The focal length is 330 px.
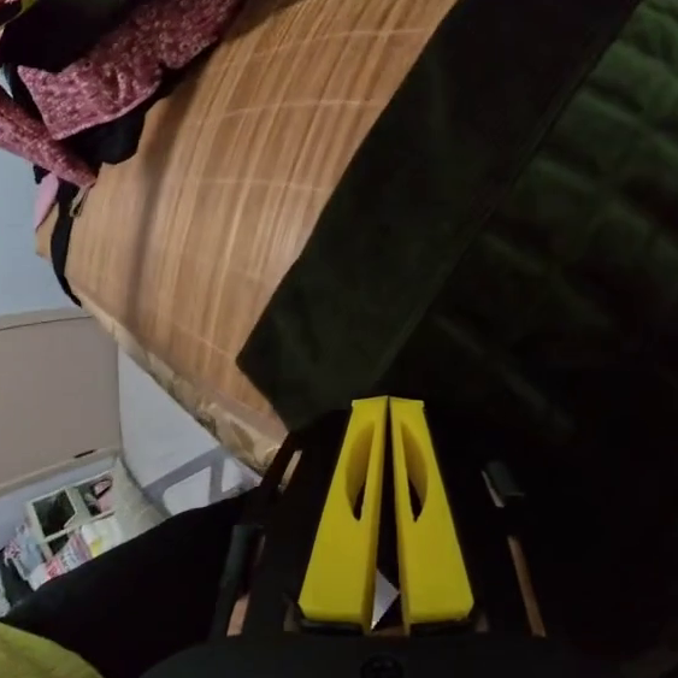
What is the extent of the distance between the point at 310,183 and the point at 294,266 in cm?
5.6

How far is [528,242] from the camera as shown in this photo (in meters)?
0.14

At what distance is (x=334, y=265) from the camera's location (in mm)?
191

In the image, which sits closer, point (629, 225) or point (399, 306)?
point (629, 225)

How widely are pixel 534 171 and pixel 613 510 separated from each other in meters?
0.17

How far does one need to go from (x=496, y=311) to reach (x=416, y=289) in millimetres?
42

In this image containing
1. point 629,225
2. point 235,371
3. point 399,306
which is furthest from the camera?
point 235,371

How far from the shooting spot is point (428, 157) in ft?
0.52

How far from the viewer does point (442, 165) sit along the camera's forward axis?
15.5cm

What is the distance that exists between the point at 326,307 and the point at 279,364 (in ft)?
0.18

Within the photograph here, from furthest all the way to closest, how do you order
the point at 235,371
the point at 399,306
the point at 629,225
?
the point at 235,371, the point at 399,306, the point at 629,225

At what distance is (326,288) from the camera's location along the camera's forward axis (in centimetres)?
19.5

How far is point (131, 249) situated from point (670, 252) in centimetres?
48.7

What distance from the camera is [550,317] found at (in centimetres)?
13.1

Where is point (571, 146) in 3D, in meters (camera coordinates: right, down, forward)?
(0.100, -0.097, 0.121)

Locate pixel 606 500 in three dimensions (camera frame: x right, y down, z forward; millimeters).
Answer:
(125, 70, 111)

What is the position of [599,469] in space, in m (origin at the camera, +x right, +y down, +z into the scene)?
(0.119, 0.054, 0.115)

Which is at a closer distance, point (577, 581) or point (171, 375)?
point (577, 581)

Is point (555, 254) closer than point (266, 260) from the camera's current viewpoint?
Yes

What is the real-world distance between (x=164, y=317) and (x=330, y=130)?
23.9 centimetres

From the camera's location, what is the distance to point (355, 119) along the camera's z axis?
191 mm

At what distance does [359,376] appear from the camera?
0.610ft

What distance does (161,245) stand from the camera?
1.080 ft
